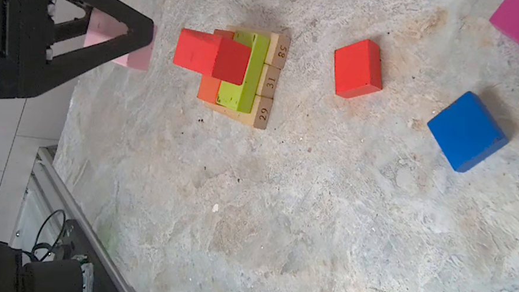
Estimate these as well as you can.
(1) If the blue cube near (468, 131) is dragged toward the red cube near (357, 58), which side of the blue cube near (468, 131) trails, left or right?
Solution: right
(2) A gripper sweeps horizontally across the image from the left edge to the right edge. Which does it pass first, the red cube near (357, 58) or the blue cube near (468, 131)?
Solution: the red cube
